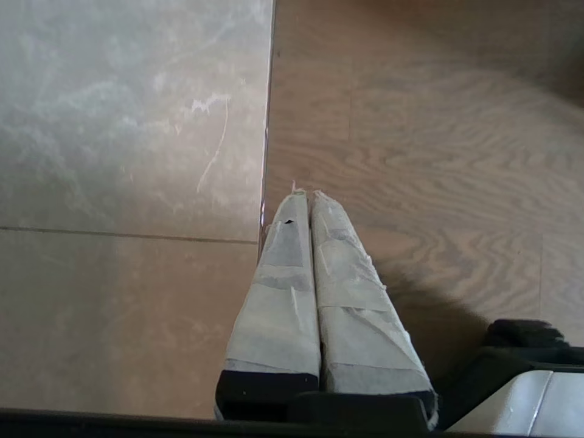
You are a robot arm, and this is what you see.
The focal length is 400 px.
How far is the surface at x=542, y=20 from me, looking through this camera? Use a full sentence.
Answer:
Looking through the camera, the surface at x=542, y=20 is about 63.0 cm away.
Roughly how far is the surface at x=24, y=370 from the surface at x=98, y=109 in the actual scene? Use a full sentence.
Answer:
The distance separating the surface at x=24, y=370 and the surface at x=98, y=109 is roughly 43.4 cm.
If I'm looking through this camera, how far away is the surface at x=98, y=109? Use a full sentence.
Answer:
The surface at x=98, y=109 has a depth from the camera of 60.6 cm.
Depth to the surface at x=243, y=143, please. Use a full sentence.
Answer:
The depth of the surface at x=243, y=143 is 61.2 cm.
